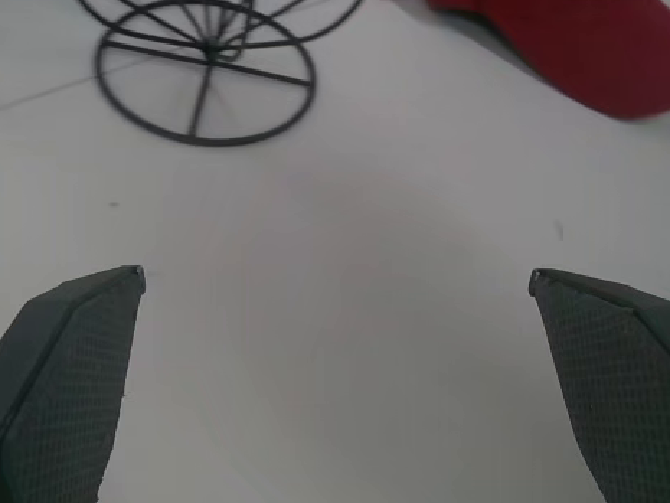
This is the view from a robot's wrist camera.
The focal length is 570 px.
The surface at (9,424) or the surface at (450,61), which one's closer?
The surface at (9,424), it seems.

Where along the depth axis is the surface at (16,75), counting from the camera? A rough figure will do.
Depth: 0.28 m.

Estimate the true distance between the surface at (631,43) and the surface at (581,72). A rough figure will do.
Approximately 0.04 m.

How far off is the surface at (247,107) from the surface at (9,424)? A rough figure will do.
My estimate is 0.27 m.

